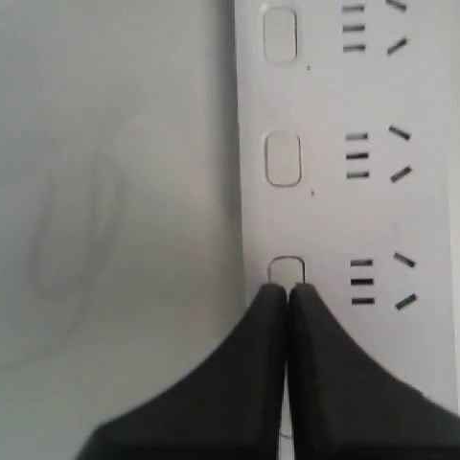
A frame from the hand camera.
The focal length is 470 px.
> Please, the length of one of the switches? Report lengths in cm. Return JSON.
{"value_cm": 1.8}
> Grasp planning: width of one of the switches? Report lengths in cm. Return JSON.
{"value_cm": 1.2}
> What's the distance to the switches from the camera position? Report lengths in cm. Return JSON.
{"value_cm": 15.7}
